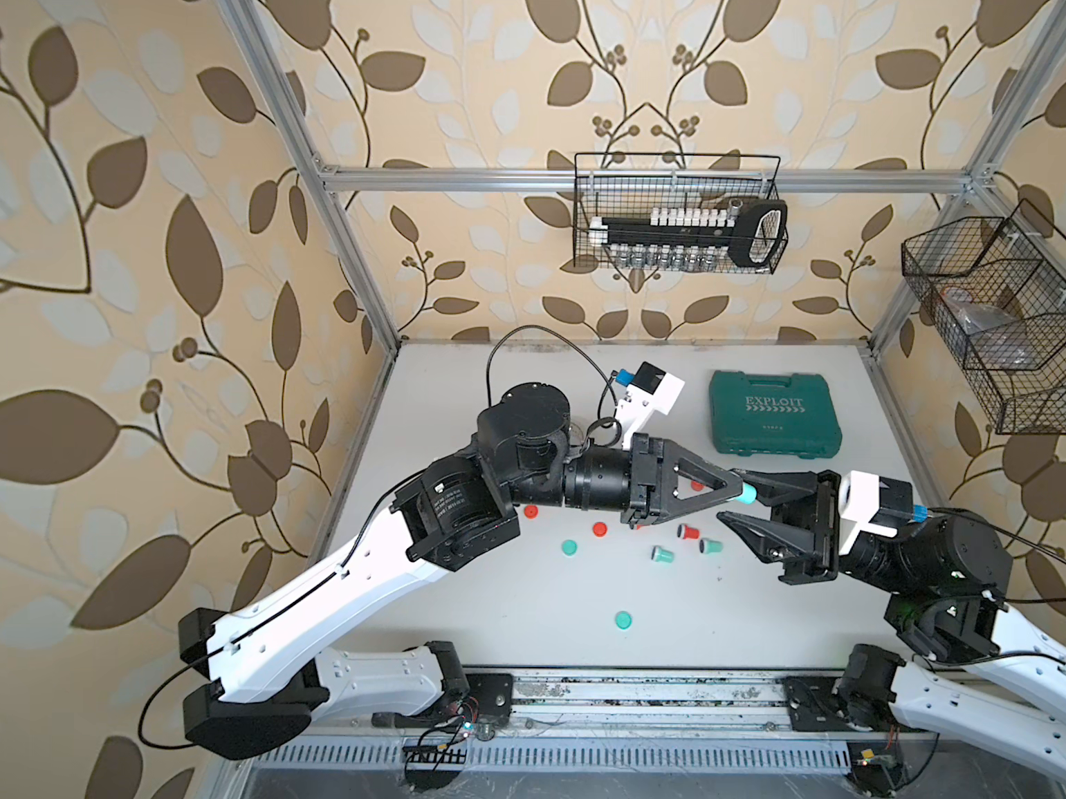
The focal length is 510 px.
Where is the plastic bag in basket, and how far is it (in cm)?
(995, 334), 70.7 cm
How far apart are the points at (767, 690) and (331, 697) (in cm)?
60.5
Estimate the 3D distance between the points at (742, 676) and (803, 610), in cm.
15.6
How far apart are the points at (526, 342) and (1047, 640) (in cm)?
104.1
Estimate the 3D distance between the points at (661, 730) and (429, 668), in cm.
35.0
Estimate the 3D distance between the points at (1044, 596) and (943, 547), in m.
0.605
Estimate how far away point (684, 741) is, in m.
0.727
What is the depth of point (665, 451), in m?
0.438
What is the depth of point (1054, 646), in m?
0.462
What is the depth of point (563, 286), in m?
1.140
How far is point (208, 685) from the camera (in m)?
0.379
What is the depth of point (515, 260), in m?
1.085
